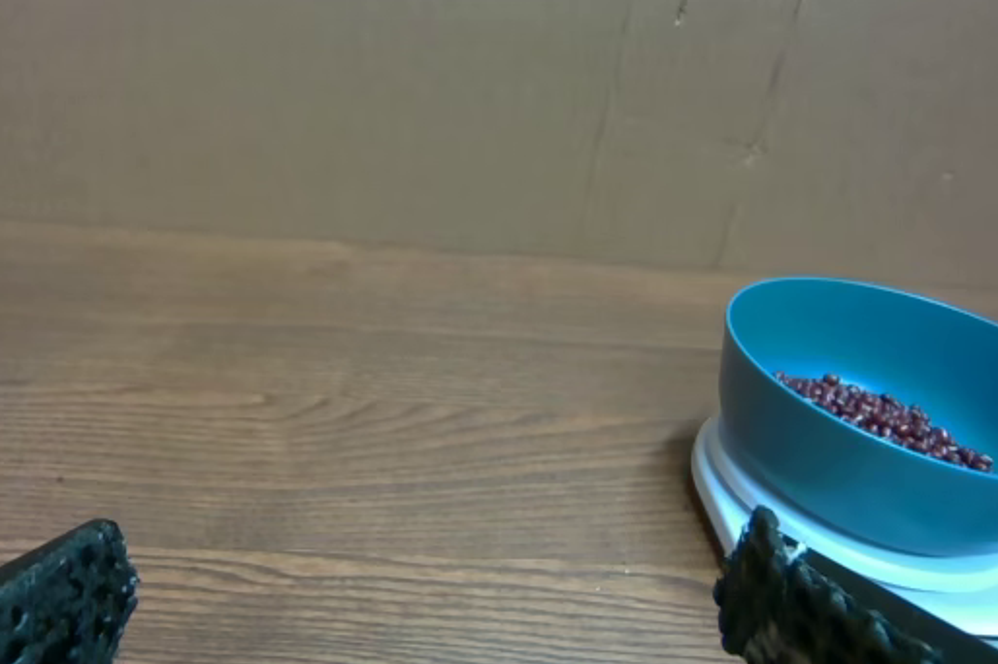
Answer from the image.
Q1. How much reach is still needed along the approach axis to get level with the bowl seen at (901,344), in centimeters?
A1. 25.2 cm

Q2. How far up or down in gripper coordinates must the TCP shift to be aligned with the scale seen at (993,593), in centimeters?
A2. down 15.3 cm

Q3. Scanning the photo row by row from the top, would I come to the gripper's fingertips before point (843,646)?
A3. yes

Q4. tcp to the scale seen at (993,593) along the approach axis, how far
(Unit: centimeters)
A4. 12.8 cm

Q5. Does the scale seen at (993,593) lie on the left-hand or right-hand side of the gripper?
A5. right

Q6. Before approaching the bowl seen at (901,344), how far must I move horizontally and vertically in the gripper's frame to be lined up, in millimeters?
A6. right 267 mm / down 93 mm

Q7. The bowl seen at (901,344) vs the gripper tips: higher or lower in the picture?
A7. higher

